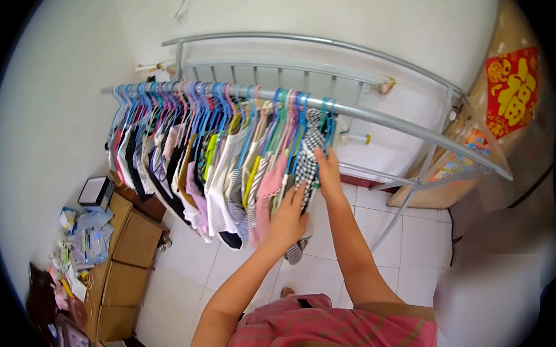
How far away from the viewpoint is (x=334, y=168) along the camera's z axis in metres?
0.429

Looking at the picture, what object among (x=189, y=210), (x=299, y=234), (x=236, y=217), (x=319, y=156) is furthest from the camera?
(x=189, y=210)

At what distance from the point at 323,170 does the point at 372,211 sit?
124.2cm

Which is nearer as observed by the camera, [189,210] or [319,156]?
[319,156]

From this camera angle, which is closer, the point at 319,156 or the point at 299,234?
the point at 299,234

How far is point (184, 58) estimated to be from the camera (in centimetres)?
92.7

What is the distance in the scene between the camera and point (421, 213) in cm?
139.6

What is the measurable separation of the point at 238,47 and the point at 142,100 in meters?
0.584

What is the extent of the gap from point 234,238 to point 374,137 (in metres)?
1.148

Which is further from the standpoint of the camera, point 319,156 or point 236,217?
point 236,217

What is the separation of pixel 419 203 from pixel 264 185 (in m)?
1.576

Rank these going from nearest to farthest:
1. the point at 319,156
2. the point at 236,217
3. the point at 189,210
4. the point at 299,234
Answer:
the point at 299,234
the point at 319,156
the point at 236,217
the point at 189,210

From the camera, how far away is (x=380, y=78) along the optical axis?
758 millimetres

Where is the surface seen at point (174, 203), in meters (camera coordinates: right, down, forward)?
(-0.399, 0.118, 0.647)

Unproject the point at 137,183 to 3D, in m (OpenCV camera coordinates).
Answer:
(-0.546, 0.040, 0.588)

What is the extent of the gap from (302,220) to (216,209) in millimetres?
242

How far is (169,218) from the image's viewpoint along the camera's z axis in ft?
4.838

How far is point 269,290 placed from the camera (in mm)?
1146

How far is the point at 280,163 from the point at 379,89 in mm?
744

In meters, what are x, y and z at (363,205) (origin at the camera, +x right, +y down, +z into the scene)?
(0.731, 0.279, 1.487)

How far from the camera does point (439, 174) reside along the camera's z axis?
976 millimetres

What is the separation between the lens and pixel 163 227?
126.4 centimetres

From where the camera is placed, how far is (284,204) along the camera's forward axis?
0.416m
